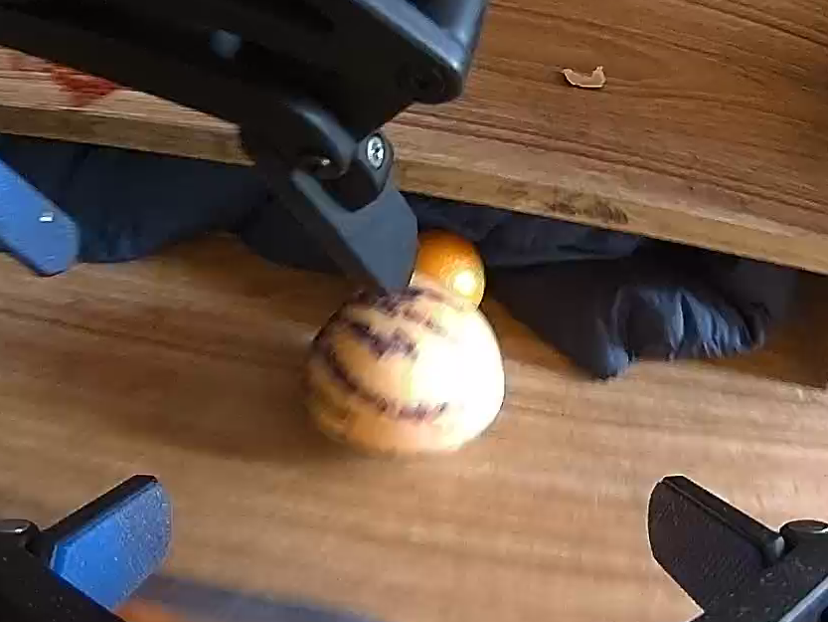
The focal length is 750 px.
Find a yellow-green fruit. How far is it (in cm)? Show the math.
Location: (403, 370)
Endpoints: (307, 369), (503, 369)
Apparent size = 503 − 307 = 196 px
True size ≈ 5.0 cm
Distance from the camera = focal length × true size / apparent size = 750 × 5.0 / 196 = 19.1 cm
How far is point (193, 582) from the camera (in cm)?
16.8
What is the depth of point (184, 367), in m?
0.226
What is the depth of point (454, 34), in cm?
8.0
